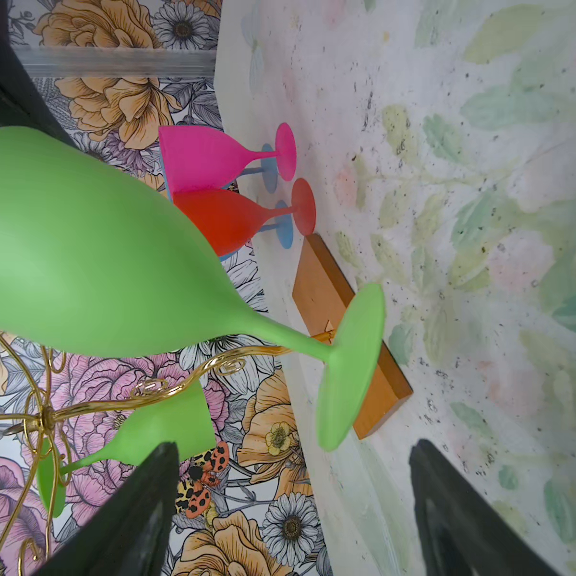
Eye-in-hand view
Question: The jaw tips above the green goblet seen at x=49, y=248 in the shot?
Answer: No.

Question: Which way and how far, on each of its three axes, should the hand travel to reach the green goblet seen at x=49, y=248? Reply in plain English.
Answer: I'd say 84 millimetres to the left, 45 millimetres up and 45 millimetres forward.

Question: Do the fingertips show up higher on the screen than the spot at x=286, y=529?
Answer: Yes.

